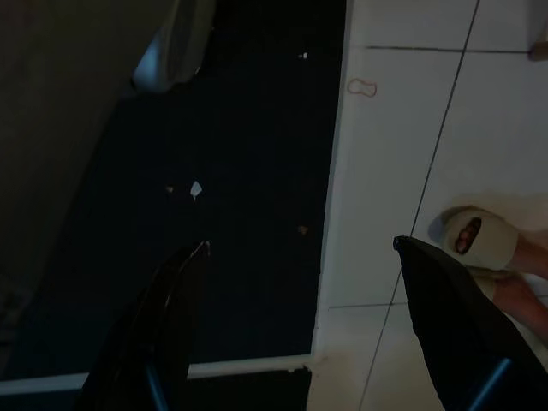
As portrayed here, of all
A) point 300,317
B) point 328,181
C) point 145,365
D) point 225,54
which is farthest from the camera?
point 300,317

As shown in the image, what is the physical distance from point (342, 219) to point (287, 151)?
196 millimetres

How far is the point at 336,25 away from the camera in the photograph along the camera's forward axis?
0.558m

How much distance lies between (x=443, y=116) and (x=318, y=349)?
2.140ft

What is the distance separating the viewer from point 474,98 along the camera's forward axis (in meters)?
0.638

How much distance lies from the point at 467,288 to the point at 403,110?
0.616 metres

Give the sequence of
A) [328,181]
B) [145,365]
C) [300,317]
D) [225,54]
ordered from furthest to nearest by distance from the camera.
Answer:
1. [300,317]
2. [328,181]
3. [225,54]
4. [145,365]

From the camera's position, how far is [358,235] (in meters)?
0.754

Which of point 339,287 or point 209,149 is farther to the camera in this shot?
point 339,287

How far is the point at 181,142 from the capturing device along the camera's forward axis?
0.619 metres

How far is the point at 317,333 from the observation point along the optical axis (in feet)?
2.931

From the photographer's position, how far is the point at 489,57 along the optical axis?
60.9 cm

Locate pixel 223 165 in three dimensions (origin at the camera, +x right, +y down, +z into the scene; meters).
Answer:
(-0.095, -0.067, 0.648)

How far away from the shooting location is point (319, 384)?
3.263 ft

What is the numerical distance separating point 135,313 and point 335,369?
40.07 inches

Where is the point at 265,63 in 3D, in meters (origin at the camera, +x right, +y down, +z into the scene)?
(-0.015, -0.228, 0.573)

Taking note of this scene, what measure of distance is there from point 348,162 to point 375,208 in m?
0.125

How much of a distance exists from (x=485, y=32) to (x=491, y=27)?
1.3cm

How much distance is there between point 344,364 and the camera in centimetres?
95.9

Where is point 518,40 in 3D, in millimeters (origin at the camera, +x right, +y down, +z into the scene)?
(424, -279, 601)

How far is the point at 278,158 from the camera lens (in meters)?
0.652

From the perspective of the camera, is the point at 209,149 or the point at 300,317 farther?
the point at 300,317

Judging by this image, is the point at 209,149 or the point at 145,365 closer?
the point at 145,365
